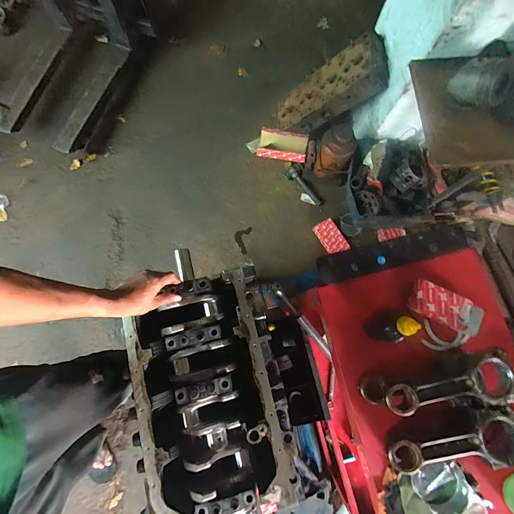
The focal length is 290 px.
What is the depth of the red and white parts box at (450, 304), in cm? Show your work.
Edge pixels: (412, 292), (481, 323)
True size ≈ 14.1 cm
Size in pixels = √((481 - 412)² + (323 - 292)²) = 76 px
Distance from the camera = focal length · true size / size in pixels = 290 · 14.1 / 76 = 53.8 cm
